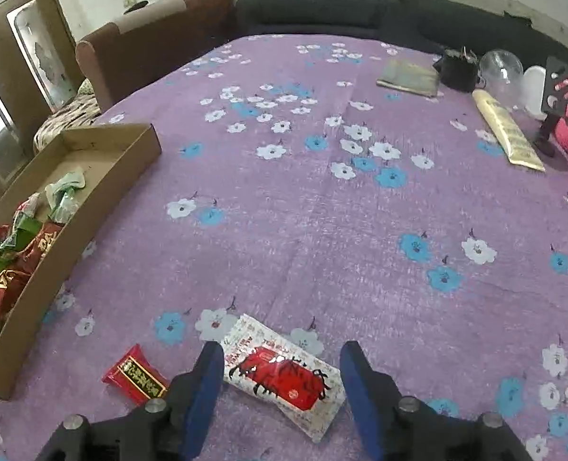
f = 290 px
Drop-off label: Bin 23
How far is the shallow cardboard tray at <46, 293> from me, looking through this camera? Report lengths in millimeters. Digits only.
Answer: 176
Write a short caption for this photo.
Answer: Robot gripper reaching for a wrapped snack
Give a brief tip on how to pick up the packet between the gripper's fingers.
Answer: Grip gently by its sides
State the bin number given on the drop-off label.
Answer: The drop-off label gives bin number 23.
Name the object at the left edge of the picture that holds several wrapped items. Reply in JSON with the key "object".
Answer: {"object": "cardboard box"}
